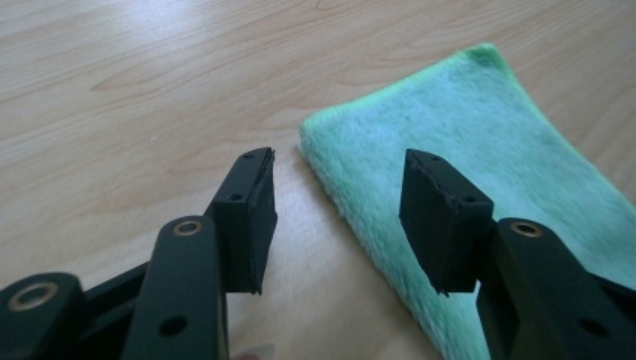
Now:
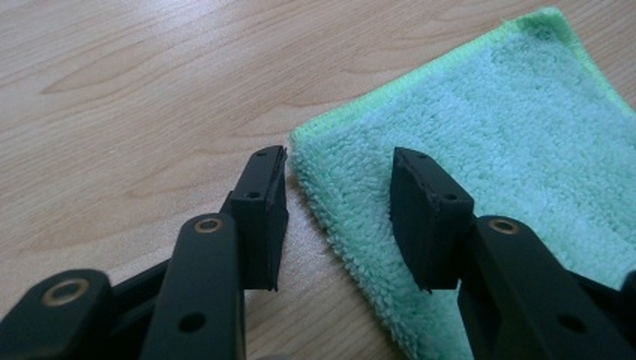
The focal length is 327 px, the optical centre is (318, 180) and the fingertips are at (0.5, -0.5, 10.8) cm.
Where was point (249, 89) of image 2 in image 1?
[263, 93]
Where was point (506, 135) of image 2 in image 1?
[460, 134]
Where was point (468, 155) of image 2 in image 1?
[433, 148]
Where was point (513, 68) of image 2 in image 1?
[464, 85]
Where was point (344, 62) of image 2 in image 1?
[337, 76]
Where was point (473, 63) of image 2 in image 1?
[435, 81]
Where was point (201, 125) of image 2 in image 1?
[226, 119]
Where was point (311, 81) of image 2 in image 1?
[312, 89]
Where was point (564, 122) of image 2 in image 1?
[501, 125]
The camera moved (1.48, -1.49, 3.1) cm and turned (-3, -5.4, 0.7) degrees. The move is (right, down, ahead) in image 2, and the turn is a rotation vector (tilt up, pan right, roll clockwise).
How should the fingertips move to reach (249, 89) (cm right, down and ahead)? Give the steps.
Same point in image 1: (263, 93)
Lens distortion: small
With the camera's turn undone = (263, 93) rotated by (3, 5.4, -0.7) degrees = (293, 76)
Parallax in x = 293 - 249 = 44 px
Pixels from centre = 293 - 318 = -25 px
Depth = (focal length · move right - pixels from centre · move ahead) / parallax = (327 · 1.48 - (-25) · 3.1) / 44 = (483.96 - (-77.5)) / 44 = 561.46 / 44 = 12.8 cm
Right of the camera = (x - centre x) · depth / focal length = (249 - 318) · 12.8 / 327 = -2.7 cm
Down from the camera = (y - centre y) · depth / focal length = (89 - 180) · 12.8 / 327 = -3.6 cm
From the fingertips = (right, down, depth) - fingertips = (-2.7, -3.6, 12.8) - (0.5, -0.5, 10.8) = (-3.2, -3.1, 2.0) cm
Is that point where the fingertips would close? no
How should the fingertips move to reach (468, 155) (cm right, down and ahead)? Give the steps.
Same point in image 1: (433, 148)
Lens distortion: small
With the camera's turn undone = (433, 148) rotated by (3, 5.4, -0.7) degrees = (469, 127)
Parallax in y = 127 - 155 = -28 px
Pixels from centre = 127 - 180 = -53 px
Depth = (focal length · move down - pixels from centre · move ahead) / parallax = (327 · (-1.49) - (-53) · 3.1) / (-28) = (-487.23 - (-164.3)) / (-28) = -322.93 / (-28) = 11.5 cm
Right of the camera = (x - centre x) · depth / focal length = (468 - 318) · 11.5 / 327 = 5.3 cm
Down from the camera = (y - centre y) · depth / focal length = (155 - 180) · 11.5 / 327 = -0.9 cm
From the fingertips = (right, down, depth) - fingertips = (5.3, -0.9, 11.5) - (0.5, -0.5, 10.8) = (4.8, -0.4, 0.7) cm
Is that point where the fingertips would close? maybe
